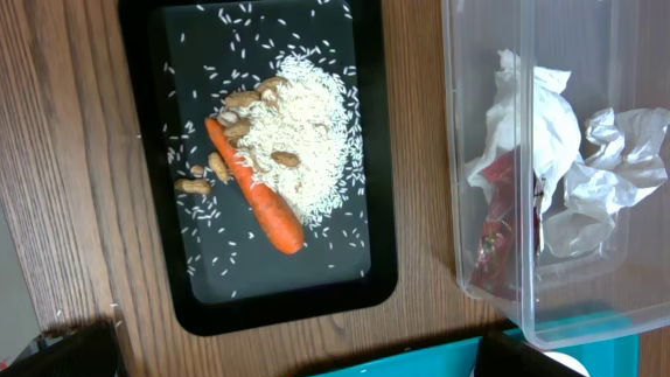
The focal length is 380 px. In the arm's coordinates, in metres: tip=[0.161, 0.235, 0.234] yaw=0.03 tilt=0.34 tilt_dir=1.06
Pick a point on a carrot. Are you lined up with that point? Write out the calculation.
Carrot: pixel (279, 223)
Where the gripper would land: (246, 205)
Offset right in the picture ≈ 0.026 m
Offset up in the picture ≈ -0.012 m
Picture right, in the arm's axes = (cos(yaw), sin(yaw)) = (cos(0.03), sin(0.03)) = (1.000, 0.030)
Picture up, in the arm's axes = (-sin(yaw), cos(yaw)) = (-0.030, 1.000)
Move = offset right × picture right + offset up × picture up = 0.026 × (1.000, 0.030) + (-0.012) × (-0.030, 1.000) = (0.026, -0.011) m
Target = tip + move = (0.161, 0.235) + (0.026, -0.011) = (0.187, 0.224) m
Distance to move = √(0.026² + (-0.011)²) = 0.028 m
Lined up (within 0.02 m)? 0.028 ≥ 0.02, so no
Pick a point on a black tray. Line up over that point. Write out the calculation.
Black tray: pixel (277, 287)
Where the gripper would land: (246, 205)
Offset right in the picture ≈ 0.028 m
Offset up in the picture ≈ -0.076 m
Picture right, in the arm's axes = (cos(yaw), sin(yaw)) = (cos(0.03), sin(0.03)) = (1.000, 0.030)
Picture up, in the arm's axes = (-sin(yaw), cos(yaw)) = (-0.030, 1.000)
Move = offset right × picture right + offset up × picture up = 0.028 × (1.000, 0.030) + (-0.076) × (-0.030, 1.000) = (0.030, -0.075) m
Target = tip + move = (0.161, 0.235) + (0.030, -0.075) = (0.191, 0.160) m
Distance to move = √(0.030² + (-0.075)²) = 0.081 m
Already lined up (within 0.02 m)? 0.081 ≥ 0.02, so no
